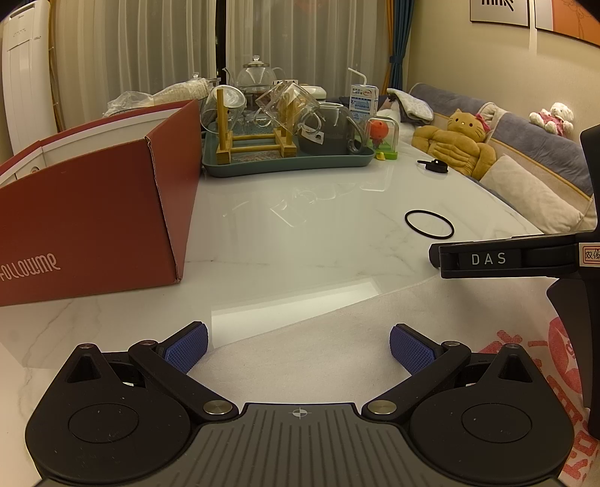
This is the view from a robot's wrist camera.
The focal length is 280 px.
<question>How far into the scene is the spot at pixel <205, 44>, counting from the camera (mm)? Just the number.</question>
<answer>932</answer>
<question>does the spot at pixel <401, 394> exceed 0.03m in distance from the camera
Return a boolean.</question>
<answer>true</answer>
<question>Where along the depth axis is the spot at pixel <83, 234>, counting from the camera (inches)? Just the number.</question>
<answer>5.4</answer>
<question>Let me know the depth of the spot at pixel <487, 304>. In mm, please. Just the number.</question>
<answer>170</answer>
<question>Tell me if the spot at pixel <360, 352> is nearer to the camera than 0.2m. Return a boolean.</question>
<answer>true</answer>
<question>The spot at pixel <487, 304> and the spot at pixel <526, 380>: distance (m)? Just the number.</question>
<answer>0.130</answer>
